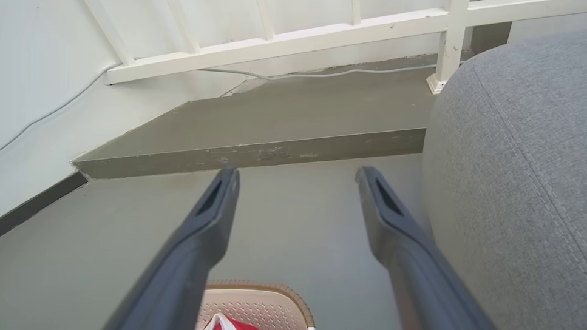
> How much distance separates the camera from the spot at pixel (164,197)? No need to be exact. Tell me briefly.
761 mm or so.
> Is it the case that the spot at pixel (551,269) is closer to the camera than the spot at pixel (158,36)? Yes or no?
Yes
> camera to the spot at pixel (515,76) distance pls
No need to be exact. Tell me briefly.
Around 295 mm.
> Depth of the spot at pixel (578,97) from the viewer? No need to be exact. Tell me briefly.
I'd say 244 mm.
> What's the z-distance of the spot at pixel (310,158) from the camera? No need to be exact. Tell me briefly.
Roughly 736 mm from the viewpoint.
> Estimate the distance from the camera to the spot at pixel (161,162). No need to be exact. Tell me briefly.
Close to 801 mm.
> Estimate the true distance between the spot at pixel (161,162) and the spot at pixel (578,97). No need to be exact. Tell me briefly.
Approximately 820 mm.
